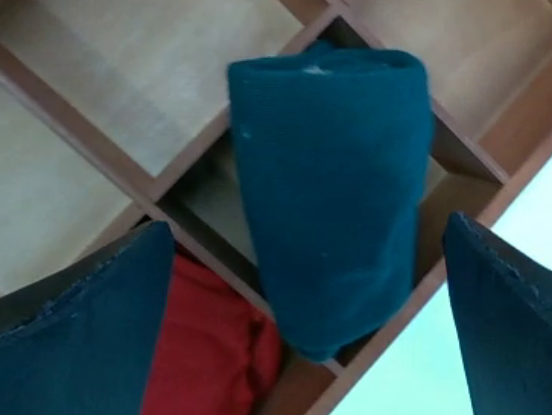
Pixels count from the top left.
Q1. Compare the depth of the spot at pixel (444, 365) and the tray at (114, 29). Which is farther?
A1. The spot at pixel (444, 365)

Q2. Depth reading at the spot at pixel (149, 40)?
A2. 21.4 cm

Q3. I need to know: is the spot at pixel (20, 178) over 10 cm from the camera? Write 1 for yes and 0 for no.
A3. 1

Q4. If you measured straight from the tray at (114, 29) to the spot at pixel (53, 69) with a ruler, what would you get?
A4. 2.5 cm

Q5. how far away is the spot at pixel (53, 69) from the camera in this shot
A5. 21.1 cm

